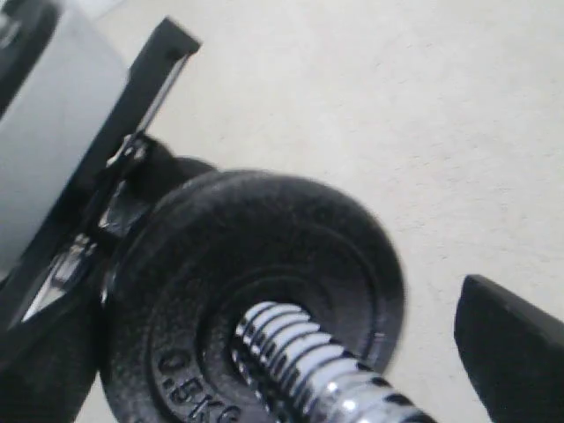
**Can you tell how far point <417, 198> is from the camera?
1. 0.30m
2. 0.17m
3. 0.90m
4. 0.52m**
1

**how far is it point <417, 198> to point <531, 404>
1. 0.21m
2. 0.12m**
1

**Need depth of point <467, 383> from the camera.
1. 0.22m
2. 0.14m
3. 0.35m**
1

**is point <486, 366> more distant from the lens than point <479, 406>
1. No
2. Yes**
1

